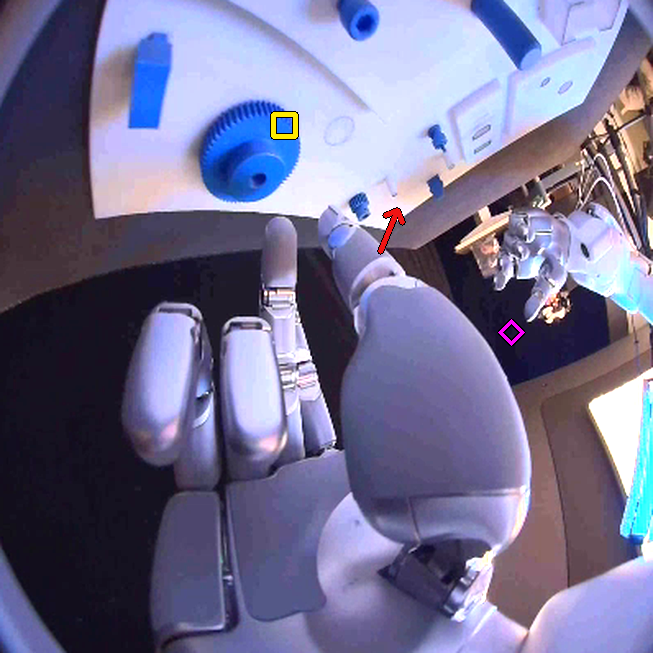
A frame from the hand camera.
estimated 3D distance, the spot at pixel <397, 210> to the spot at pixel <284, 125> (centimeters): 26.5
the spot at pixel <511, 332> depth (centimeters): 226.3
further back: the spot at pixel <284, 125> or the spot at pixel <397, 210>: spot at pixel <397, 210>
